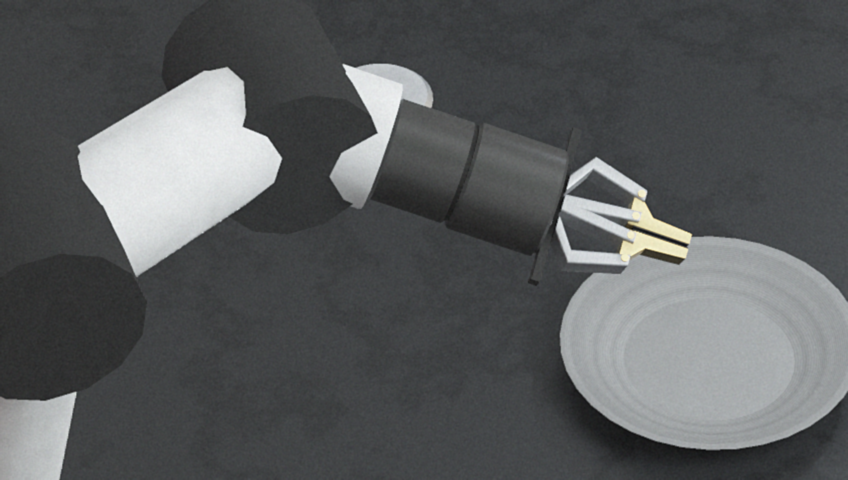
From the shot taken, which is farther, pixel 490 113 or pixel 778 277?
pixel 490 113

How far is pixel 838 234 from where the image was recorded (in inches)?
77.80

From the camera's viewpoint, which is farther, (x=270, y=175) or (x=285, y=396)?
(x=285, y=396)

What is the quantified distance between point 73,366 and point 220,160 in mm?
155

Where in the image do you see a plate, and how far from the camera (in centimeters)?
(710, 345), 189.2 centimeters

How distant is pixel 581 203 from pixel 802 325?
1.158ft

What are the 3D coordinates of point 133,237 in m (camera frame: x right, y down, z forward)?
(-0.157, -0.001, 1.445)

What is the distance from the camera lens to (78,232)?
138.5 cm

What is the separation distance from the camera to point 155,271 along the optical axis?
1976 mm

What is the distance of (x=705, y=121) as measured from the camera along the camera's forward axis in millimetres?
2075

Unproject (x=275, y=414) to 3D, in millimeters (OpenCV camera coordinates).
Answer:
(-103, 122, 1865)

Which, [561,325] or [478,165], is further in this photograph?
[561,325]

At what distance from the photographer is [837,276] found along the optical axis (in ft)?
6.377

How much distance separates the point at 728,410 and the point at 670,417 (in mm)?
41

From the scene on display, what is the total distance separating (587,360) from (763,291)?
0.483 feet

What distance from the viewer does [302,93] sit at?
4.991ft

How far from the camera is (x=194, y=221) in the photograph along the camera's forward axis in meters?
1.489

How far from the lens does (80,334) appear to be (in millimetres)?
1406
